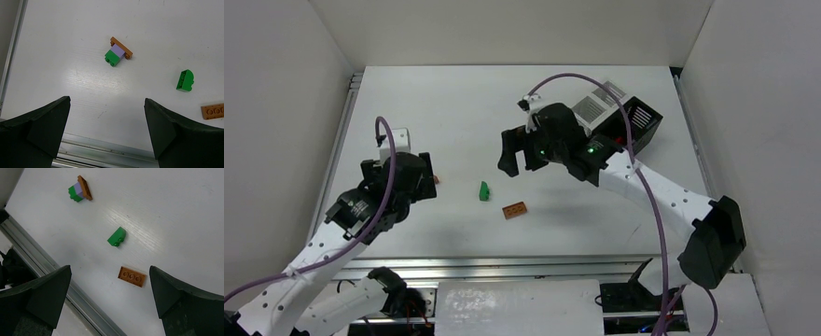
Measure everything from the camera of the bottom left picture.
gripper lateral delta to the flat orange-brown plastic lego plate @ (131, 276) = 0.045m to the right
